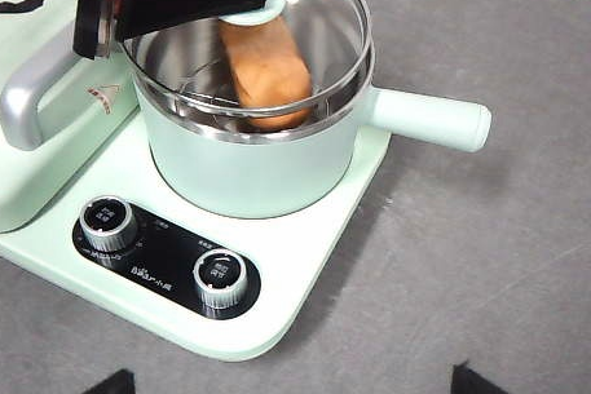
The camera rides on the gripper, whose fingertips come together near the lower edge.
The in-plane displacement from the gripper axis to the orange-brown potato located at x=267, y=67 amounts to 15 millimetres left and 45 millimetres up.
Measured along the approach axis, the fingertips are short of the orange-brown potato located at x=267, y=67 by 276 millimetres.
